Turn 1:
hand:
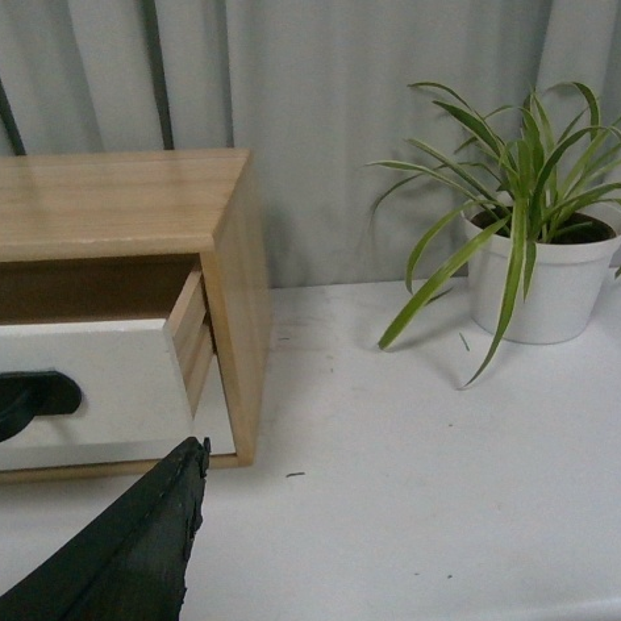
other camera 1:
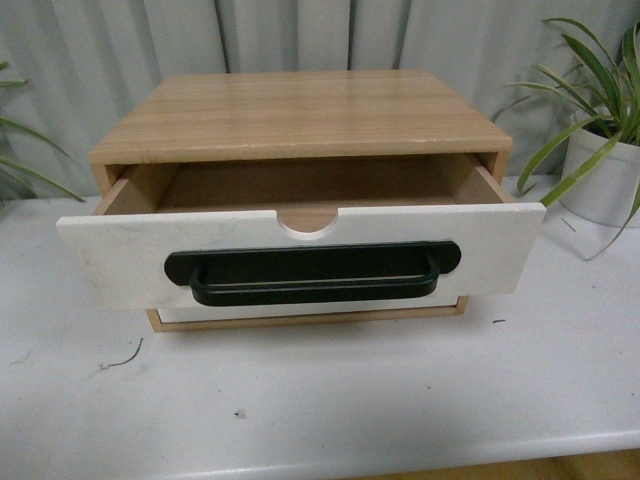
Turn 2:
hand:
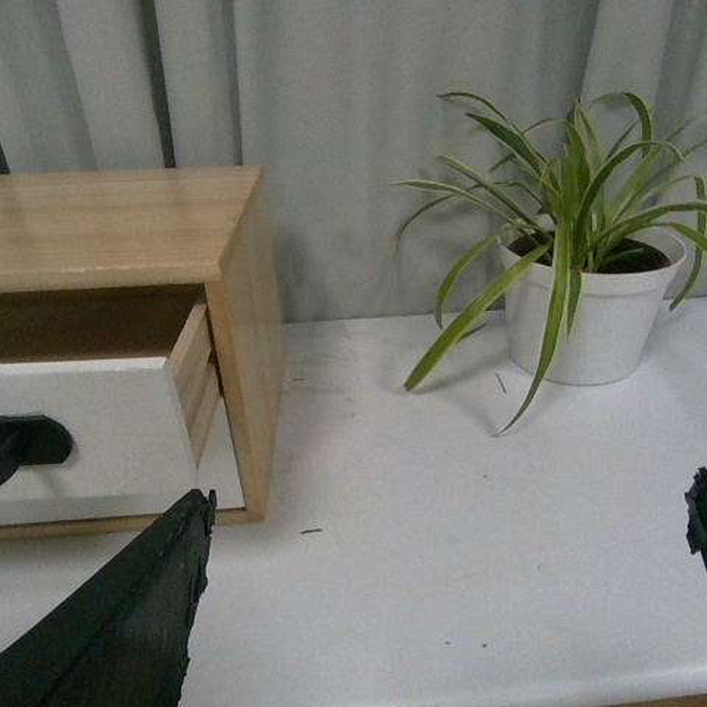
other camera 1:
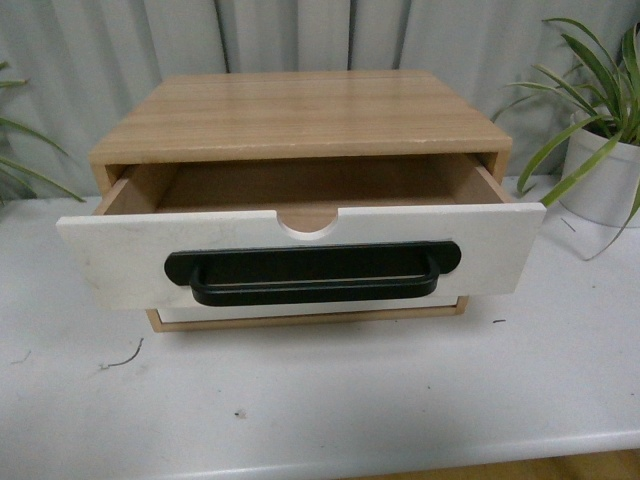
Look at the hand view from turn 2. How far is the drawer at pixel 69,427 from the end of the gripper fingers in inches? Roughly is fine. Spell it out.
ten inches
